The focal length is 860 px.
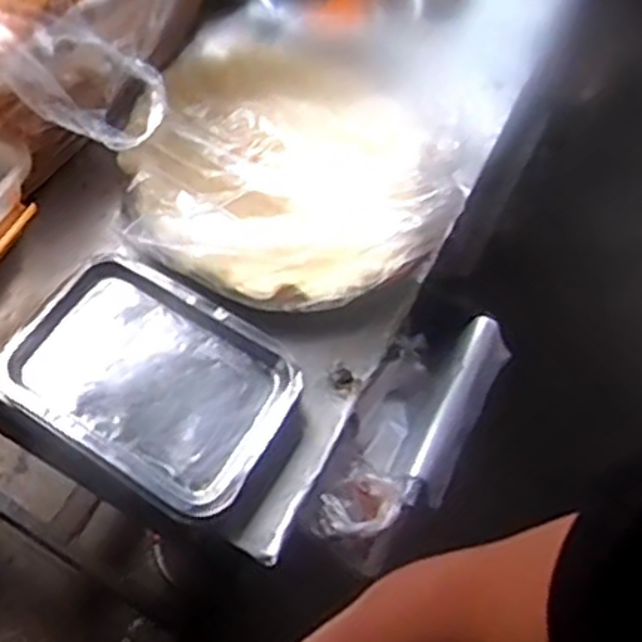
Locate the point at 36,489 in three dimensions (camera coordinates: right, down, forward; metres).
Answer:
(-0.448, 0.263, 1.345)

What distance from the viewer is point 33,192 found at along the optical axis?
887 mm

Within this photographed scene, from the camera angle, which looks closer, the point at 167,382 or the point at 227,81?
the point at 167,382

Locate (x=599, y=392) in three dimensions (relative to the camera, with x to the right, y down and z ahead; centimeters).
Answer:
(45.5, 11.1, 151.4)

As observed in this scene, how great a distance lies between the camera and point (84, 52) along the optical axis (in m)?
0.803

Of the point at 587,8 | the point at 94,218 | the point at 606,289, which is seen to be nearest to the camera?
the point at 94,218

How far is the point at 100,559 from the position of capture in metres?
1.370

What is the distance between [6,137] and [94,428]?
0.994 ft

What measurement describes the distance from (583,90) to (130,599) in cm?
107.6

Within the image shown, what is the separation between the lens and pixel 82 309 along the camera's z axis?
871 mm

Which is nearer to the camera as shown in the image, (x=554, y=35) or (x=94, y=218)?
(x=94, y=218)

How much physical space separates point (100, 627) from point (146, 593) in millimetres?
86

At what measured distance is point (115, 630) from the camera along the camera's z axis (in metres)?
1.378

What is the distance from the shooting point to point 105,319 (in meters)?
0.873

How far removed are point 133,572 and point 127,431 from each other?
705 mm

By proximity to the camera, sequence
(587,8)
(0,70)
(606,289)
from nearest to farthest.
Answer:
1. (0,70)
2. (587,8)
3. (606,289)

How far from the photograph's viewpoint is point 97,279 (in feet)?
2.843

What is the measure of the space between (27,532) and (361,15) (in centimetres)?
92.7

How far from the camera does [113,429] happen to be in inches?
29.68

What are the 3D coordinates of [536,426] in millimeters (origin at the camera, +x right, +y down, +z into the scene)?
(357, 171, 1533)

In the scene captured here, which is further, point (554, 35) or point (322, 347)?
point (554, 35)

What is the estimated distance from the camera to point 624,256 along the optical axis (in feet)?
4.508

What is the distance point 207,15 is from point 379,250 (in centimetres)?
39.2
